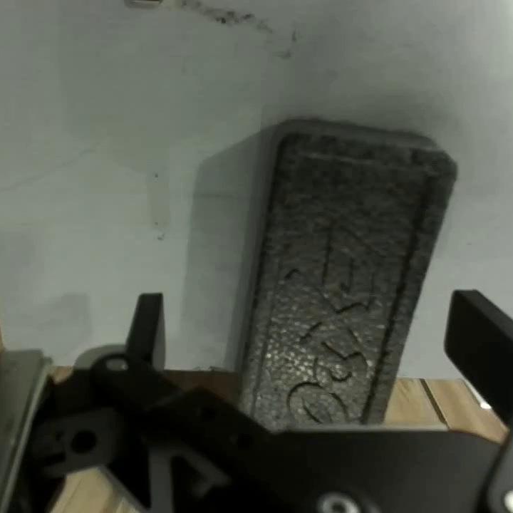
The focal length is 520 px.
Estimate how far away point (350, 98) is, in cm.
17.6
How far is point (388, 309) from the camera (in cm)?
17.0
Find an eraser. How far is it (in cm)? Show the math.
Pixel: (351, 234)
Opposite edges: (256, 265), (417, 297)
Size in the image = sqrt((417 - 256)^2 + (297 - 265)^2) = 164 px
Actual size ≈ 5.2 cm
Depth = focal length * actual size / size in the image = 520 * 5.2 / 164 = 16.5 cm
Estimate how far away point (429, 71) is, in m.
0.171
